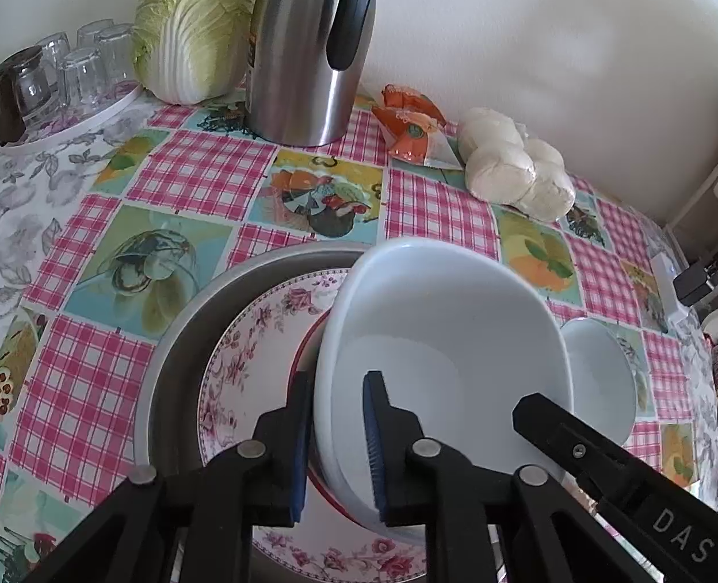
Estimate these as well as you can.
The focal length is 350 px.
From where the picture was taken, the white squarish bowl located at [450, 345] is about 16.2 cm away.
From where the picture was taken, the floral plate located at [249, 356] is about 18.5 cm away.
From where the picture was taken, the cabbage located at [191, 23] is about 25.0 cm away.
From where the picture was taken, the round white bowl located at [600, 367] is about 25.6 cm away.
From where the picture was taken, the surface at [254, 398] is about 18.0 cm away.
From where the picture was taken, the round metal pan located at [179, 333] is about 16.1 cm away.
